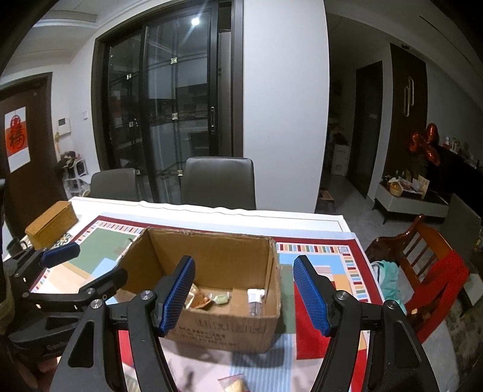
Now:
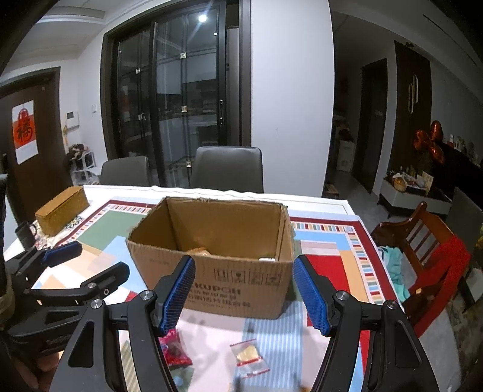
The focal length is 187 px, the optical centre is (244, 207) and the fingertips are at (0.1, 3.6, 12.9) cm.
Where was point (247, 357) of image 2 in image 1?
[235, 390]
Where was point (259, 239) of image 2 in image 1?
[247, 271]
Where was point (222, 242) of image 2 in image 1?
[209, 274]
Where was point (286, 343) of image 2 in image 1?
[274, 377]
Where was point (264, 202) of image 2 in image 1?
[251, 234]
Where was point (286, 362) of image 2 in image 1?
out of view
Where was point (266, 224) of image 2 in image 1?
[254, 258]
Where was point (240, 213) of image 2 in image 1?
[225, 246]
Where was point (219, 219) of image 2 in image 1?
[204, 252]
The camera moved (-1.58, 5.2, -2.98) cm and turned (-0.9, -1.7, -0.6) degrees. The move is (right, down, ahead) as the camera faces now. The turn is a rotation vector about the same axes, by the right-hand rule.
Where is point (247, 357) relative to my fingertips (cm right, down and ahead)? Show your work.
Match in image 1: (235, 390)
Lens distortion: too large to triangulate
Depth: about 21.1 cm
Right of the camera: about 0.4 cm
Down from the camera: about 22.4 cm
From the fingertips = (right, down, depth) - fingertips = (0.4, 22.4, 21.1) - (0.1, 3.6, 12.9) = (0.3, 18.8, 8.2) cm
Would the fingertips close on that exact spot? no
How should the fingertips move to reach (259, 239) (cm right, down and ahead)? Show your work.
Match in image 1: (247, 271)
Lens distortion: too large to triangulate
Depth: about 36.6 cm
Right of the camera: about 3.1 cm
Down from the camera: about 6.3 cm
From the fingertips = (right, down, depth) - fingertips = (3.1, 6.3, 36.6) - (0.1, 3.6, 12.9) = (3.0, 2.7, 23.7) cm
Would the fingertips close on that exact spot? no
